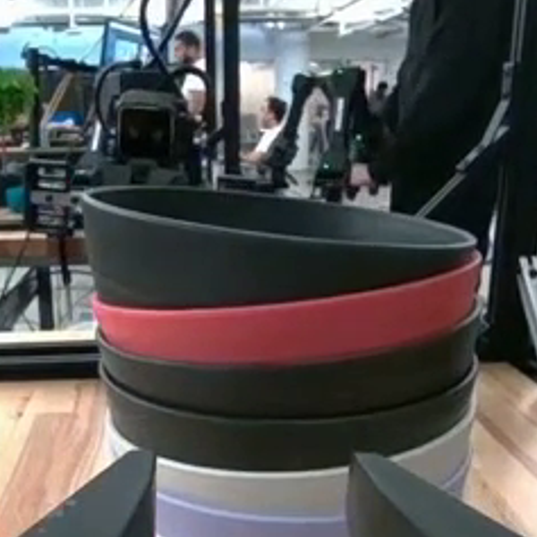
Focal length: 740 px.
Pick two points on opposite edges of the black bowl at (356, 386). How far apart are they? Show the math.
Actual size ≈ 12.6 cm
Edge pixels: (119, 383), (474, 357)
Size in pixels = √((474 − 119)² + (383 − 357)²) = 356 px
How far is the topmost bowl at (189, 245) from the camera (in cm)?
24.8
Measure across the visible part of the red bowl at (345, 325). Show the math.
Actual size ≈ 12.5 cm
Edge pixels: (109, 341), (473, 299)
Size in pixels = √((473 − 109)² + (341 − 299)²) = 366 px
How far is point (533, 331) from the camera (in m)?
0.748
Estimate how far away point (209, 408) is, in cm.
24.2
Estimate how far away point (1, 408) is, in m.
0.695
